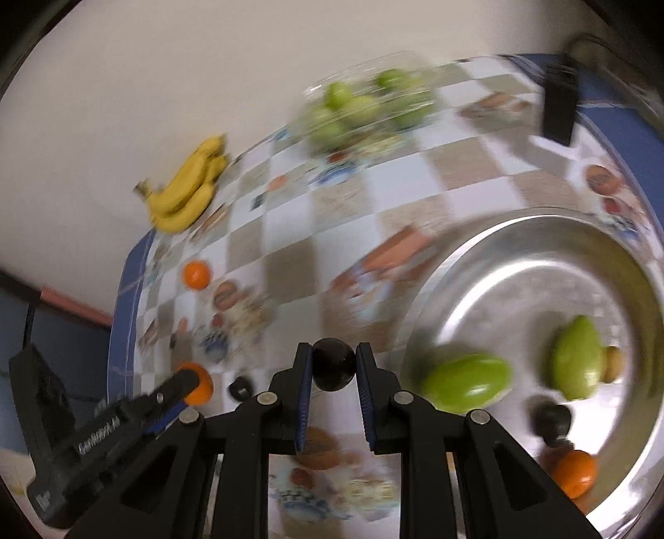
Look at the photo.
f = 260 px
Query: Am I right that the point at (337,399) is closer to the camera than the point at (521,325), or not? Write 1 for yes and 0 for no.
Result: 0
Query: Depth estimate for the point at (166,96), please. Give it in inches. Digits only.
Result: 10.7
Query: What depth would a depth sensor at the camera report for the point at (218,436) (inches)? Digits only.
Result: 2.4
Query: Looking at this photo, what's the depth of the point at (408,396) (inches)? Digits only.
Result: 3.0
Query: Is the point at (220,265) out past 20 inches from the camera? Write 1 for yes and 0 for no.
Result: 0
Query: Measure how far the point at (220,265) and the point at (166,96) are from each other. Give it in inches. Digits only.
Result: 12.8
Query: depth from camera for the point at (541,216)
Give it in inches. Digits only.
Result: 4.9
